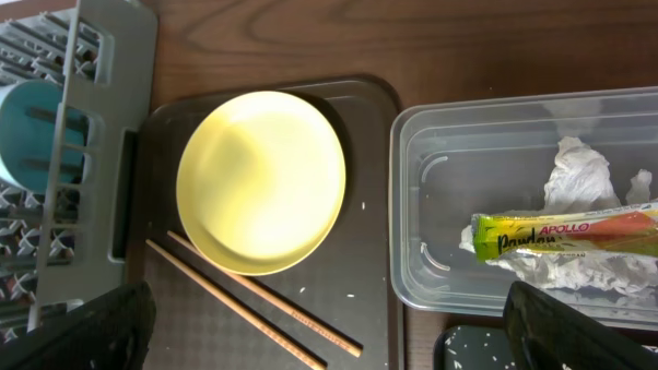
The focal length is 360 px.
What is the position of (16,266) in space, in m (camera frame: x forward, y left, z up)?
(0.423, 0.379, -0.100)

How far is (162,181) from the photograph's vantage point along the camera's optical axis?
409 mm

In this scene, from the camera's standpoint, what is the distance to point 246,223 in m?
0.371

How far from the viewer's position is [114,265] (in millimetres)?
383

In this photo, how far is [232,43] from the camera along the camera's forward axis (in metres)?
0.414

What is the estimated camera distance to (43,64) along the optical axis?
0.449 m

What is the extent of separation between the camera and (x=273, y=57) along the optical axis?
396 millimetres

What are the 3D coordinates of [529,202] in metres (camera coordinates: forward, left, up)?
(0.300, -0.169, -0.015)

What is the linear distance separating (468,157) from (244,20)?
0.299 m

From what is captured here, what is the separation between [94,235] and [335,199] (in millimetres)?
253

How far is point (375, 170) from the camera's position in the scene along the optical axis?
34.3 centimetres

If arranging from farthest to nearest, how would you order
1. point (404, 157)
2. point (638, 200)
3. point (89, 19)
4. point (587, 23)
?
point (89, 19) > point (587, 23) > point (638, 200) > point (404, 157)

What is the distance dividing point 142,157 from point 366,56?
0.284 m

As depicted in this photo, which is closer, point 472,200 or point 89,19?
point 472,200

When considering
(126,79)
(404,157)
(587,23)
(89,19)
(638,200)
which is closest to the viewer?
(404,157)

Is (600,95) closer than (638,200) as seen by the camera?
Yes

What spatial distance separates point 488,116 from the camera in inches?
9.55

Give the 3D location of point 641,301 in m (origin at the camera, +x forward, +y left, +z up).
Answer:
(0.265, -0.232, -0.087)

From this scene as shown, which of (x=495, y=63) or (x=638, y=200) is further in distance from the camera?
(x=495, y=63)

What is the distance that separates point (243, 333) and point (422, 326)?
17.5 centimetres

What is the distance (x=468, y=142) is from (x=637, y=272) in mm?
151

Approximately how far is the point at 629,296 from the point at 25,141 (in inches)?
21.72

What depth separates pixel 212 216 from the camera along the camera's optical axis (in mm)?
382
